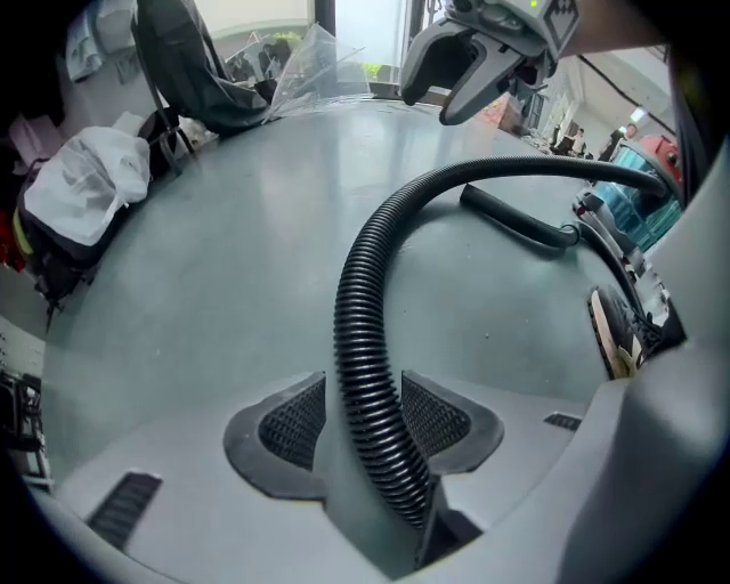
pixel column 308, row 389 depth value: 0.085 metres.
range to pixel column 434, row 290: 0.167 metres.
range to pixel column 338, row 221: 0.209 metres.
